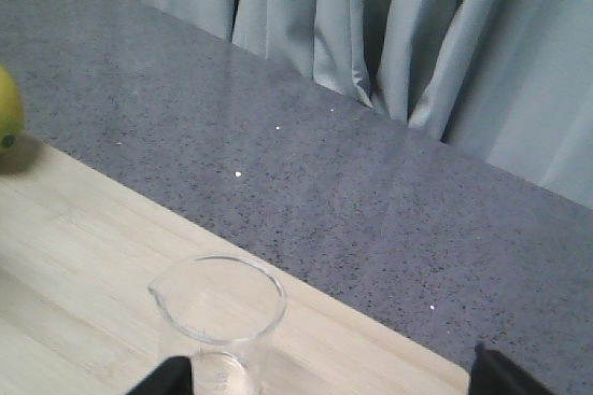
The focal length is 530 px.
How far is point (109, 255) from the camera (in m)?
0.295
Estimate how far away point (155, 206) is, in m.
0.339
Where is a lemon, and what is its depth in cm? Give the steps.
Location: (4, 107)
Edge pixels: (6, 70), (6, 151)
Size in pixels = 151 - 70 = 81 px
Actual size ≈ 5.1 cm
Distance from the camera = focal length × actual size / size in pixels = 530 × 5.1 / 81 = 33.4 cm
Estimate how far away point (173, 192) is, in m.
0.387
